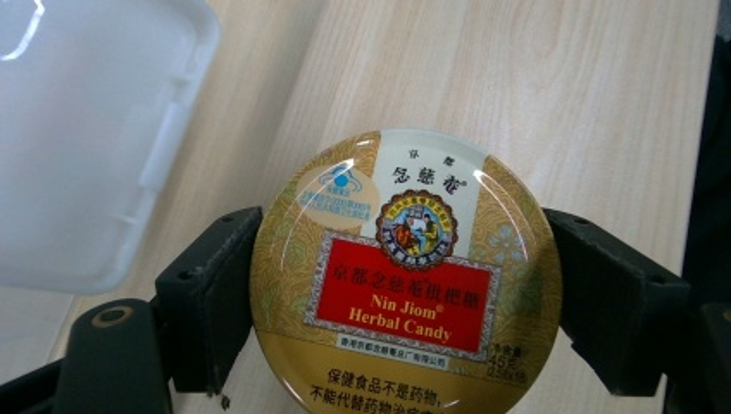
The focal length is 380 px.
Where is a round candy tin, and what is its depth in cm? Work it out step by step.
Pixel: (407, 269)
Endpoints: (252, 271), (559, 271)
Apparent span = 559 - 252 = 307 px
Actual span ≈ 6.3 cm
Distance from the camera = focal length * actual span / apparent span = 380 * 6.3 / 307 = 7.8 cm
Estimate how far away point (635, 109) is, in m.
0.15
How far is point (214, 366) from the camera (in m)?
0.07
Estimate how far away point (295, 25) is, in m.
0.15
